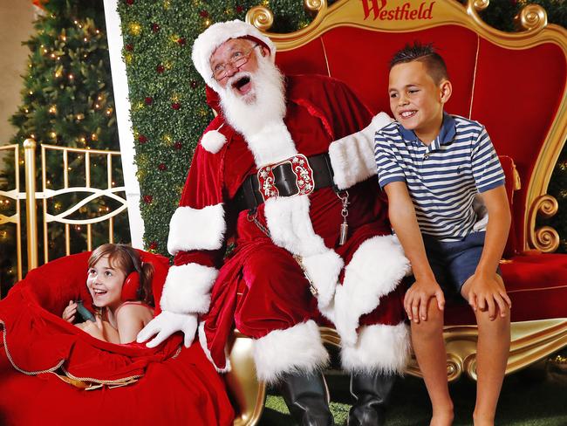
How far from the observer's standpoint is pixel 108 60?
187 inches

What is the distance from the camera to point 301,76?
8.37 ft

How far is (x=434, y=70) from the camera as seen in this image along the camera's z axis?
1917 mm

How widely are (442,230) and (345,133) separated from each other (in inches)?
24.9

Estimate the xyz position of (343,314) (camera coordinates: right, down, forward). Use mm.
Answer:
(205, 349, 1907)

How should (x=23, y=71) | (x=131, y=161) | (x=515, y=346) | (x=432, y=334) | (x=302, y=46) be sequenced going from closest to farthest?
(x=432, y=334) → (x=515, y=346) → (x=302, y=46) → (x=131, y=161) → (x=23, y=71)

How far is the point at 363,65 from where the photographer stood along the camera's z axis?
3039 mm

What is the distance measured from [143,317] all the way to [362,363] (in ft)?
3.25

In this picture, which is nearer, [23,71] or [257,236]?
[257,236]

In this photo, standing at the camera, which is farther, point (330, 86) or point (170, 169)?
point (170, 169)

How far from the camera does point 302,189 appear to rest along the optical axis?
2238 mm

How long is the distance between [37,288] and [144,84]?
4.80 ft

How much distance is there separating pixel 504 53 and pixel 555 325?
5.10 ft

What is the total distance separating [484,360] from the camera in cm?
175

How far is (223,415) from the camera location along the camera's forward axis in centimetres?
197

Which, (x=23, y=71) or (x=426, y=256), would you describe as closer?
(x=426, y=256)

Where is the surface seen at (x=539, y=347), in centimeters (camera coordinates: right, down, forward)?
(99, 52, 216)

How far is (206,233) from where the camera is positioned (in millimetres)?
2273

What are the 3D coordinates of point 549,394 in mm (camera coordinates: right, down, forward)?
(1268, 864, 2654)

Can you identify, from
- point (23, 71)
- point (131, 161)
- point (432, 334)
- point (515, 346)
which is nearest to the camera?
point (432, 334)

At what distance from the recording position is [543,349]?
2.16 m

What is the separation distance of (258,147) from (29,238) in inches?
92.8

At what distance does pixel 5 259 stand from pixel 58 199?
0.61m
